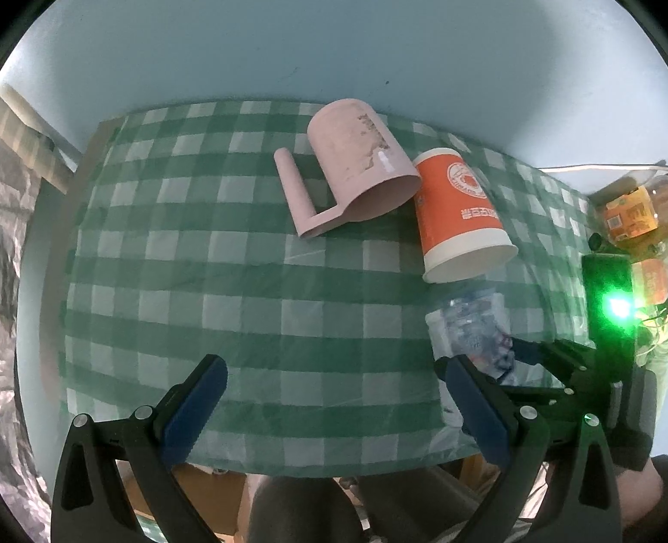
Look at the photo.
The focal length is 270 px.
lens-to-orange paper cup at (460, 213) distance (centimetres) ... 17.9
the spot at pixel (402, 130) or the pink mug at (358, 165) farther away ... spot at pixel (402, 130)
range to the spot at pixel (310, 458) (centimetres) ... 18.7
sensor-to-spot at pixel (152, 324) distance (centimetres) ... 19.1
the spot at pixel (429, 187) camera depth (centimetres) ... 20.3
